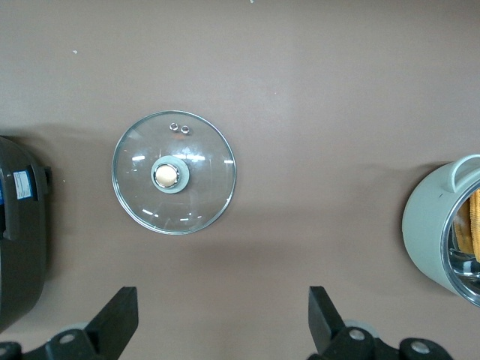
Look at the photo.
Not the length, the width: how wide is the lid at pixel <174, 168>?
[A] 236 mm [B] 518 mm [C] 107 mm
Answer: [A]
